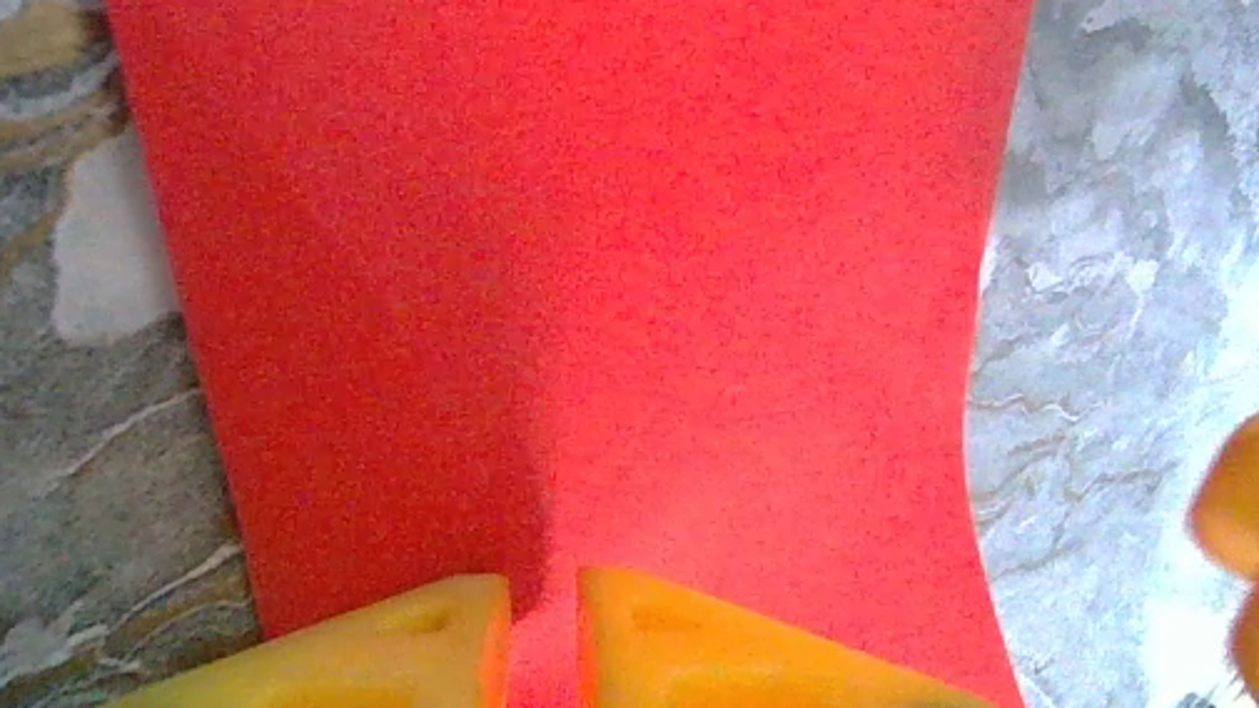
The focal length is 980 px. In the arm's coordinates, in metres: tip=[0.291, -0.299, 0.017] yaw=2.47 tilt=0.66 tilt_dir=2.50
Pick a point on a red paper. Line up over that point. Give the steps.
Red paper: at (569, 3)
Where the gripper would land: (531, 620)
Error right in the picture ≈ 0.003 m
Error up in the picture ≈ 0.057 m
Picture right, in the arm's axes = (cos(yaw), sin(yaw)) = (cos(2.47), sin(2.47)) = (-0.783, 0.622)
Picture up, in the arm's axes = (-sin(yaw), cos(yaw)) = (-0.622, -0.783)
Move = error right × picture right + error up × picture up = 0.003 × (-0.783, 0.622) + 0.057 × (-0.622, -0.783) = (-0.038, -0.043) m
Target = tip + move = (0.291, -0.299) + (-0.038, -0.043) = (0.253, -0.342) m
Distance to move = √((-0.038)² + (-0.043)²) = 0.057 m
Lined up before the move (within 0.02 m)? 0.057 ≥ 0.02, so no
